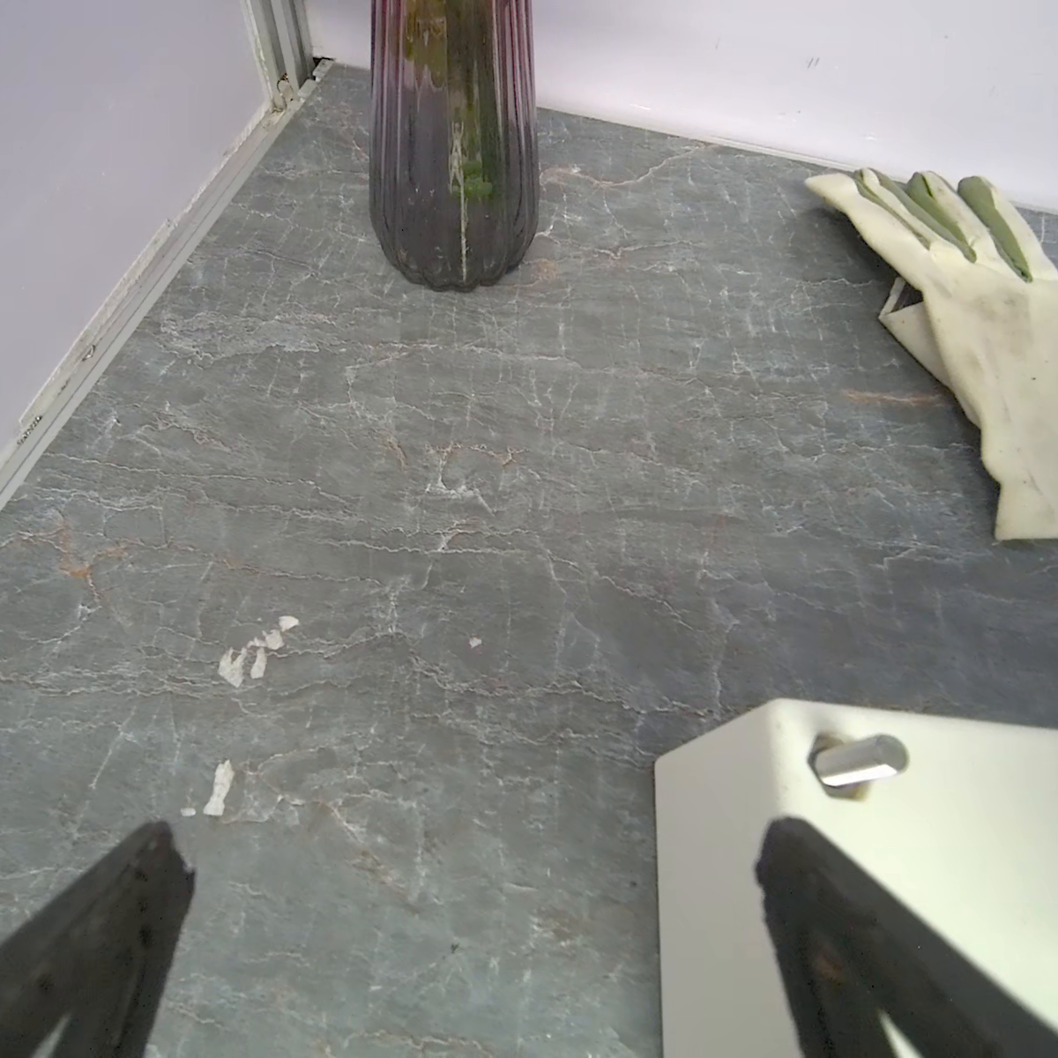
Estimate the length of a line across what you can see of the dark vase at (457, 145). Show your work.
Real span ~ 9.0 cm
Edges: (370, 145), (535, 145)
Apparent span = 535 - 370 = 165 px
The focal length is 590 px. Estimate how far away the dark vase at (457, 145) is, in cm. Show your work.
Depth = focal length * real span / apparent span = 590 * 9.0 / 165 = 32.2 cm
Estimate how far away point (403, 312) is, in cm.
35.9
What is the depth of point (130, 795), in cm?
24.3
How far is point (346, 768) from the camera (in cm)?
24.7
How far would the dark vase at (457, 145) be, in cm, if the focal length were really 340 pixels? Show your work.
Depth = focal length * real span / apparent span = 340 * 9.0 / 165 = 18.5 cm
